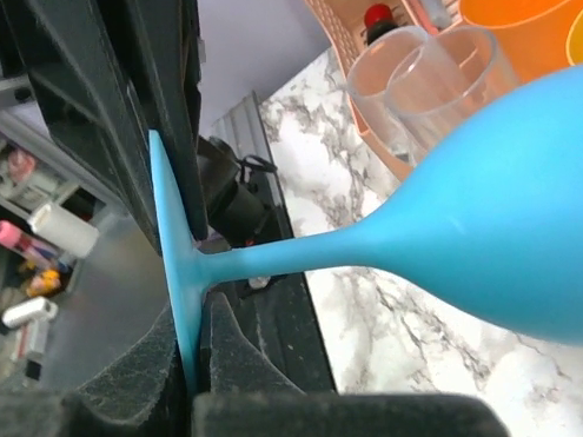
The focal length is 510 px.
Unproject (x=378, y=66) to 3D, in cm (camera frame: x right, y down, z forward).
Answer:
(5.6, -10.1, 35.3)

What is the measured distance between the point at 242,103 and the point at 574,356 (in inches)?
24.33

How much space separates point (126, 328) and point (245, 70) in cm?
43.5

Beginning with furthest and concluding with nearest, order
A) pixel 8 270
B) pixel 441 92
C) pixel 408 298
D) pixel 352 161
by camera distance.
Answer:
1. pixel 8 270
2. pixel 352 161
3. pixel 408 298
4. pixel 441 92

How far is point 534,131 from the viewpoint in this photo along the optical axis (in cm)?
11.5

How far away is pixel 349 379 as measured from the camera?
441mm

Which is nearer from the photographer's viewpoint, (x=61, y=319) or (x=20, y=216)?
(x=61, y=319)

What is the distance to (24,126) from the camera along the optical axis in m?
0.777

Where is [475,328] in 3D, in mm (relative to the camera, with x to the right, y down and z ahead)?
(136, 83, 401)

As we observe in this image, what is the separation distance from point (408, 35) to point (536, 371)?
236 mm

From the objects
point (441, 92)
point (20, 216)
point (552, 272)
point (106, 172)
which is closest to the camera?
point (552, 272)

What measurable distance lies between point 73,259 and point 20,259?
2.248 m

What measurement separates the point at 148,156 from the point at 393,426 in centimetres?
11.3

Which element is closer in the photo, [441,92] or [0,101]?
[0,101]

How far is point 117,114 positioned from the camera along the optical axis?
0.423 feet

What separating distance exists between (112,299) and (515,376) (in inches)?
23.05

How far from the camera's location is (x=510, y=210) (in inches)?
4.41

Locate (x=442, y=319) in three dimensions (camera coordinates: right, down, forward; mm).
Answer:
(117, 80, 421)

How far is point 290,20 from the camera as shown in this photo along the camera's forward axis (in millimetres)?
772

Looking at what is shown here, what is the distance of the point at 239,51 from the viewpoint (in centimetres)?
78.9

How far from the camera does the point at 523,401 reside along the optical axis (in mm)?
353

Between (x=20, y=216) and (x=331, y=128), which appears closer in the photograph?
(x=331, y=128)

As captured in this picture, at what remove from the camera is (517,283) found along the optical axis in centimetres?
11.5
